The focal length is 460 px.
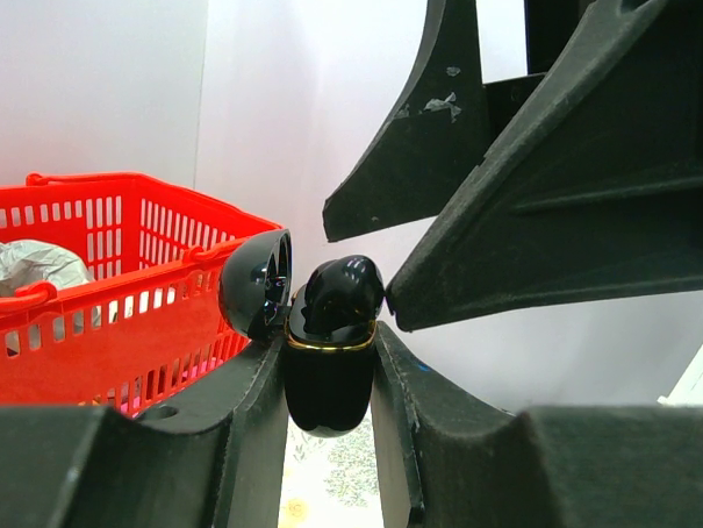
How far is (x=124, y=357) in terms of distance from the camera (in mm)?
425

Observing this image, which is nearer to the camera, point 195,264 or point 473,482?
point 473,482

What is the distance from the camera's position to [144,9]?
0.688m

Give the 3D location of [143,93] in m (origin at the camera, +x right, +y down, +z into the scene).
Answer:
(-0.338, -0.276, 0.728)

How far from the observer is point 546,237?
0.343 ft

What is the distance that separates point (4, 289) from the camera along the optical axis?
0.468 meters

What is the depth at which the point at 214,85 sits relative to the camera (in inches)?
32.17

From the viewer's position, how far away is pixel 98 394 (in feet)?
1.370

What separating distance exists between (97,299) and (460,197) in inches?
13.82

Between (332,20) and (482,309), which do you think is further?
(332,20)

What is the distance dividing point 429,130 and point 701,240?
4.22 inches

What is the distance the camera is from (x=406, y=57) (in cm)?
67.3

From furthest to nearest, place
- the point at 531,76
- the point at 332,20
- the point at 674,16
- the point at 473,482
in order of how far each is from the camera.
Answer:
the point at 332,20 > the point at 531,76 > the point at 674,16 > the point at 473,482

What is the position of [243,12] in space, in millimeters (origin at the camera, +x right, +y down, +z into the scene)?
(-181, -420, 757)

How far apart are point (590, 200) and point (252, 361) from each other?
0.270ft

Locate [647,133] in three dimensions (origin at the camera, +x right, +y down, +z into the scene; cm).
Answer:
(6.3, -2.8, 9.8)

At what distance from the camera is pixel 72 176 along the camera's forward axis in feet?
1.999

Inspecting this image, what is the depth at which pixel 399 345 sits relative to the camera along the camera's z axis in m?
0.116

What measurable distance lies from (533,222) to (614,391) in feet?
2.315

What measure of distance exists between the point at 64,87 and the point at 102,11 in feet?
0.406

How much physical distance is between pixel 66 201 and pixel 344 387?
0.639 metres

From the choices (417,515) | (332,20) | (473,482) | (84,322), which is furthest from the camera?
(332,20)

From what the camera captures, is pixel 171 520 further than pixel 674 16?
No
